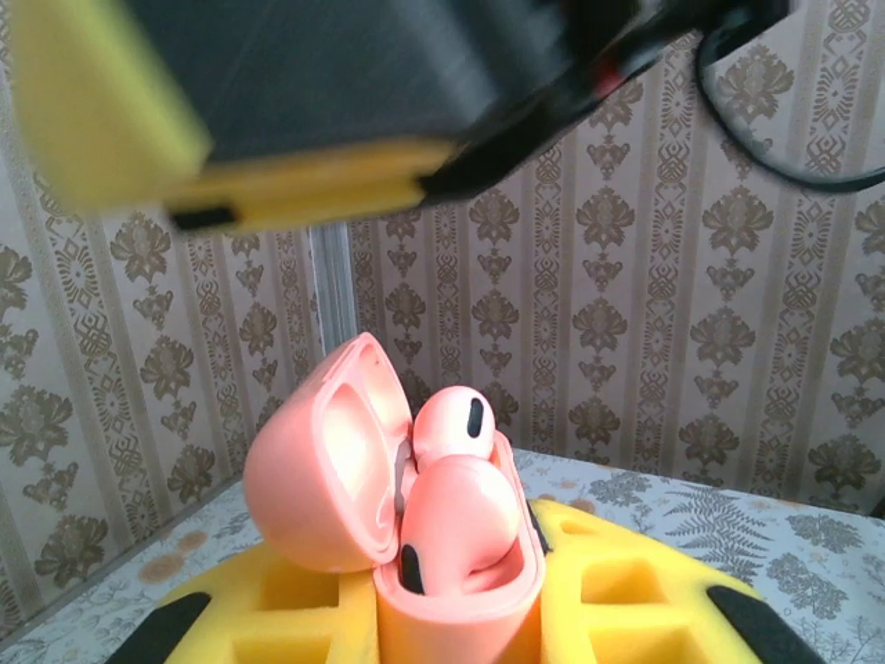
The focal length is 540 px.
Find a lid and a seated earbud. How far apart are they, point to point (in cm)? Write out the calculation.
Lid: pixel (321, 462), depth ≈ 5.5 cm
Seated earbud: pixel (459, 529), depth ≈ 6.3 cm
Gap across the image ≈ 1.7 cm
Depth gap = 6.3 - 5.5 = 0.8 cm
Straight-line distance = √(gap across the image² + depth gap²) = √(1.7² + 0.8²) = 1.9 cm
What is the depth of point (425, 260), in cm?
76.0
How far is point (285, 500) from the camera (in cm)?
5.6
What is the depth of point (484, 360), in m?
0.77
